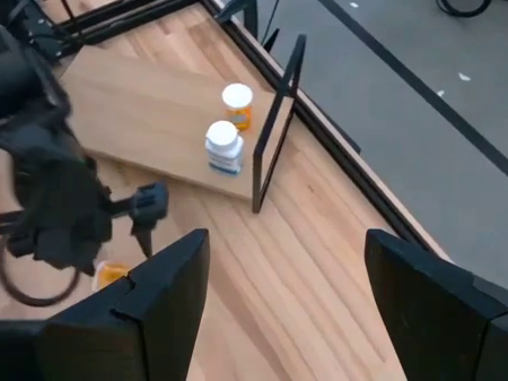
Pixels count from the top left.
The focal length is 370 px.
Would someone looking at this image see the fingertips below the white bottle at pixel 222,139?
Yes.

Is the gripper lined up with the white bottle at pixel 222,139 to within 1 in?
No.

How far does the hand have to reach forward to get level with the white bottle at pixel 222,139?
15 in.

